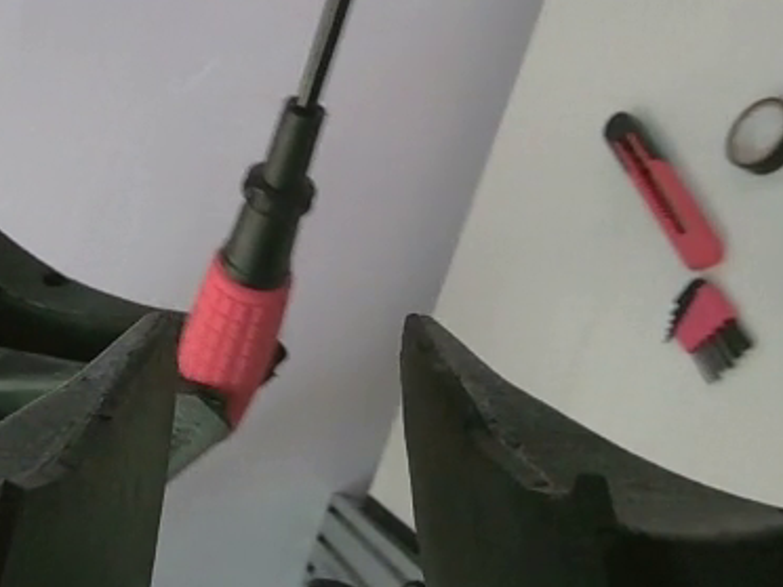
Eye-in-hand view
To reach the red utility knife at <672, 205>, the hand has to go right.
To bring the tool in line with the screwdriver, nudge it left.
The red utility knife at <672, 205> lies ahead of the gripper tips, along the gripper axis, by ten inches.
